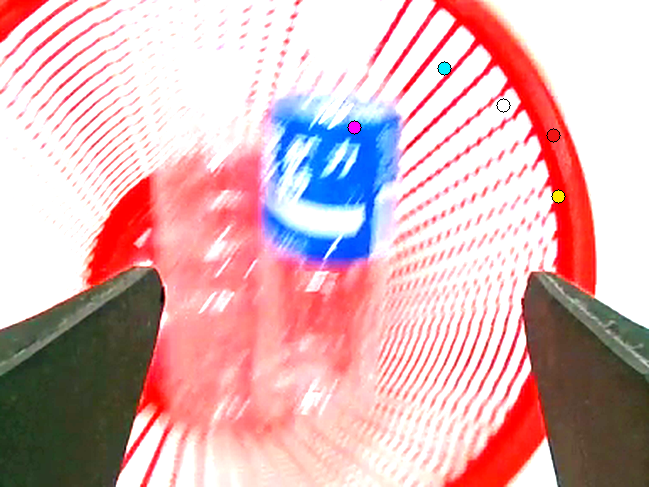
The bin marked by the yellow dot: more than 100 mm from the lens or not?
yes

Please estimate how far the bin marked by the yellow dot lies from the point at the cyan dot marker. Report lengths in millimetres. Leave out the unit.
88

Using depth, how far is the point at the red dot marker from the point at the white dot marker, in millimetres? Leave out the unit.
32

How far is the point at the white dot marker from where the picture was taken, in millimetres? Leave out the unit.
302

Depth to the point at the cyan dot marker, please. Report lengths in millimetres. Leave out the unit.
321

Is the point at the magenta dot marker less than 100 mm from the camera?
no

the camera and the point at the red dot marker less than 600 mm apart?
yes

